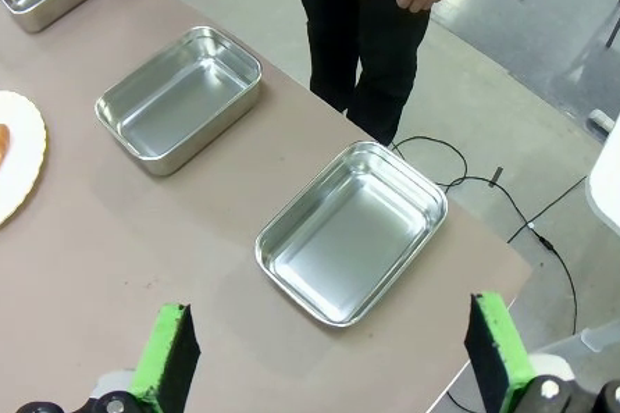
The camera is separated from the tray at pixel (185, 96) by 62.8 cm.
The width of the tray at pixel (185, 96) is 19.0 cm.
